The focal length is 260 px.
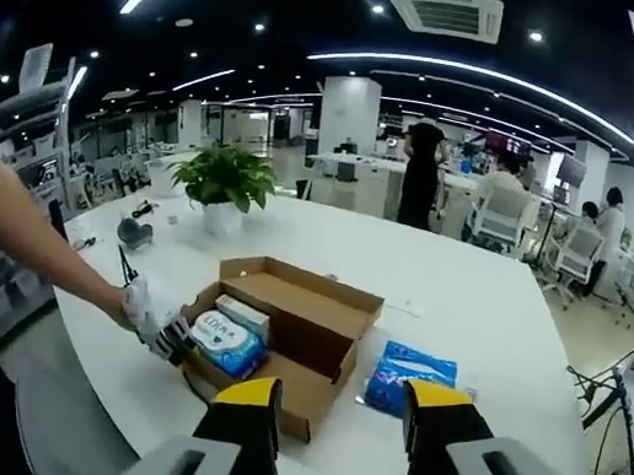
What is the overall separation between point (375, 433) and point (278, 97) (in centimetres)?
681.2

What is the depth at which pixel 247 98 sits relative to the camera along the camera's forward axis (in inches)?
228.88

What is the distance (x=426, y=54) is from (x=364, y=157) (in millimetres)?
2076

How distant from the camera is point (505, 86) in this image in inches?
131.45

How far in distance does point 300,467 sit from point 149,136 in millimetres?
7346

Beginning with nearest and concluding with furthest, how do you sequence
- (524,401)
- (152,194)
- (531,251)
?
(524,401)
(152,194)
(531,251)

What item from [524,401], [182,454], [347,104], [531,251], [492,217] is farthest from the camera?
[347,104]

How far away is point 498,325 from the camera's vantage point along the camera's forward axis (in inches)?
20.02

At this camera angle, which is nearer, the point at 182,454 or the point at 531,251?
the point at 182,454

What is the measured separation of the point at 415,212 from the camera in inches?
108.99

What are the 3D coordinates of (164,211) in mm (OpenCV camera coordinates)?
(-762, -146, 1127)

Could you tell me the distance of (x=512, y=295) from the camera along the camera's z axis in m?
0.640

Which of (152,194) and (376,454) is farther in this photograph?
(152,194)

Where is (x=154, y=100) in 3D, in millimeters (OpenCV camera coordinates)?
(-4240, -3677, 5045)

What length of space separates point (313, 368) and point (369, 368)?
3.88 inches

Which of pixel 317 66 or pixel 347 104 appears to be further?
pixel 347 104

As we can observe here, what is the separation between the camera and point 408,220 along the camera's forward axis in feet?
9.298

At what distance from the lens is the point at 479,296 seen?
2.068 feet

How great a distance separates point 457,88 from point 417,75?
106.6 centimetres

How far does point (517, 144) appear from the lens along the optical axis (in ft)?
7.916

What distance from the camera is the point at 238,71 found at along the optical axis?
4.776m

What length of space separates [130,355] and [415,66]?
222.74 inches

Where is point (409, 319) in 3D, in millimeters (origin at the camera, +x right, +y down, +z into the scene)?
(208, 183, 535)
